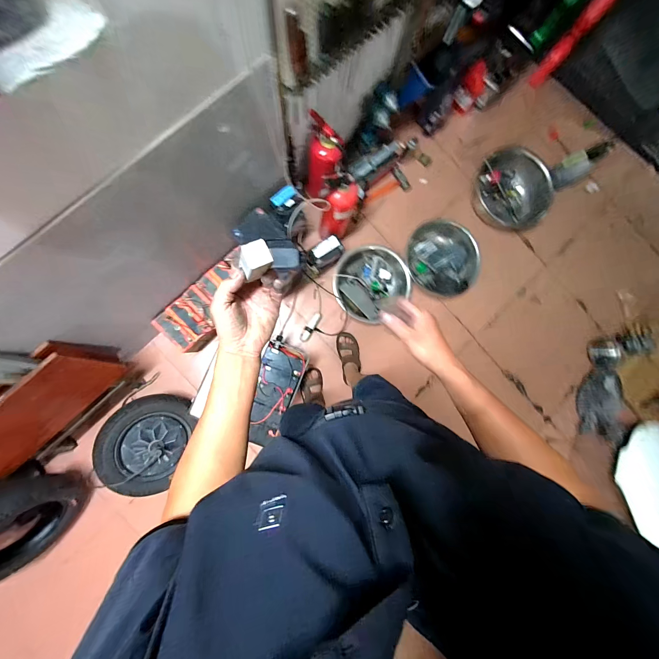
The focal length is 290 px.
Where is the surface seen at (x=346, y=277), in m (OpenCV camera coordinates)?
(0.079, -0.252, 1.371)

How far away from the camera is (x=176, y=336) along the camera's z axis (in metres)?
1.207

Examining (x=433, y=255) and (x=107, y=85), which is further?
(x=433, y=255)

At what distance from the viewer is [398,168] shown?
1450mm

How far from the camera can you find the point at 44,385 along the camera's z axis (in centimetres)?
88.7

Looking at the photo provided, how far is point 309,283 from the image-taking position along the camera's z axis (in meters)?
1.363

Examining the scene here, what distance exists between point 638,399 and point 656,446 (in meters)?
0.243

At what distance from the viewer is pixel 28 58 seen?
0.431 metres

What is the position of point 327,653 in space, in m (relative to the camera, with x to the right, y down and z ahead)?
(-0.001, 0.142, 0.126)

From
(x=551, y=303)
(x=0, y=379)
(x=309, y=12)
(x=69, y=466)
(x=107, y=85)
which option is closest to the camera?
(x=107, y=85)

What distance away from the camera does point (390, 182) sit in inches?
59.15

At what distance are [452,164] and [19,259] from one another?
1730 millimetres

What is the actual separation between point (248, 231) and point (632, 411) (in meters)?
2.155

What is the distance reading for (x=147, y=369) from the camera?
1268mm

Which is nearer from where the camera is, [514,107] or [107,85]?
[107,85]

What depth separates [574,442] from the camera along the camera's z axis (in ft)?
4.998

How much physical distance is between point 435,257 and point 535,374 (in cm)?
89.6

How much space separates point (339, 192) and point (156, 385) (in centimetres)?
115.3

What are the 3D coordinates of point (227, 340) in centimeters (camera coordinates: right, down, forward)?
(-13.7, 1.4, 37.9)

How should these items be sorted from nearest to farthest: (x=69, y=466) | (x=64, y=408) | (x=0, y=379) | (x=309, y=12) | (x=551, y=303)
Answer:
(x=309, y=12) → (x=0, y=379) → (x=64, y=408) → (x=69, y=466) → (x=551, y=303)

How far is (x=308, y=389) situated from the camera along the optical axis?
131.4cm

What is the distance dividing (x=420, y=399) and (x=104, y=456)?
1.297 metres

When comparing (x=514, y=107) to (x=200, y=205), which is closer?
(x=200, y=205)
